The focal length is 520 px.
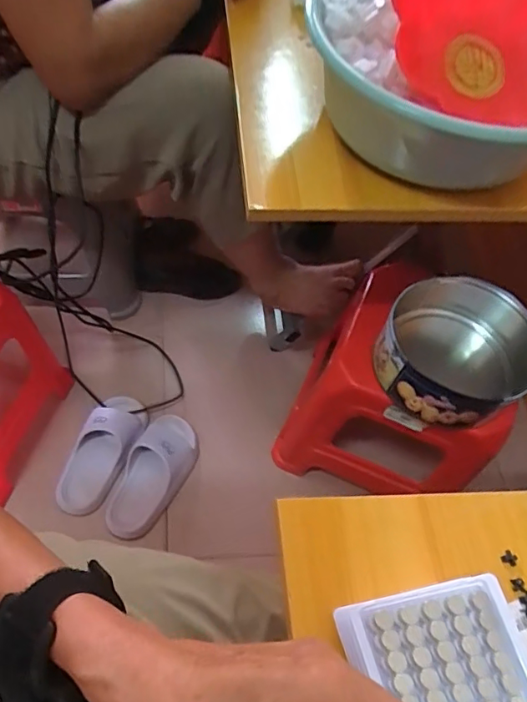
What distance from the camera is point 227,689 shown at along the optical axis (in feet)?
0.574

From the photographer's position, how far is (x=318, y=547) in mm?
347

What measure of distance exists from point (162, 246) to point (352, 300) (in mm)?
421

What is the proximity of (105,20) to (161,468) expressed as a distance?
589mm

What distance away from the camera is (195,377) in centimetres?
113.7

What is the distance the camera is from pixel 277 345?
1.112m

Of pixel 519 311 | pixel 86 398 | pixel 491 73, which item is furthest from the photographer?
pixel 86 398

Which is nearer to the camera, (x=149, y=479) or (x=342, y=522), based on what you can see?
(x=342, y=522)

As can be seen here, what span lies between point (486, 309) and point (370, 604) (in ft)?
1.758

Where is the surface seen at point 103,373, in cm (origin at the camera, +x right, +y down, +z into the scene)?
(-31.9, 5.1, 100.8)

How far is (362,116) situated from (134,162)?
0.938 feet

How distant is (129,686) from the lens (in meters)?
0.177

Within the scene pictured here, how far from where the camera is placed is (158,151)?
2.363 ft

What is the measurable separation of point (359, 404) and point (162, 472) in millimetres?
334

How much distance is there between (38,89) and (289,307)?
1.736 feet

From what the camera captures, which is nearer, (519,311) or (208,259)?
(519,311)

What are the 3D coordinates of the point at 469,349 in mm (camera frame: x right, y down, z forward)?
(281, 7, 772)

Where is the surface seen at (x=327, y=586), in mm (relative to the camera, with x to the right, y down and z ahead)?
(42, 158, 333)

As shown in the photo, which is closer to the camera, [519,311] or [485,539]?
[485,539]

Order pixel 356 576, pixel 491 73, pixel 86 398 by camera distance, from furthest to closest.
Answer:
pixel 86 398
pixel 491 73
pixel 356 576

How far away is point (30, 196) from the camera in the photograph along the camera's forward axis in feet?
2.230

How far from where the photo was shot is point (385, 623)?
0.296m

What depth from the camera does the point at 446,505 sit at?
0.381 meters
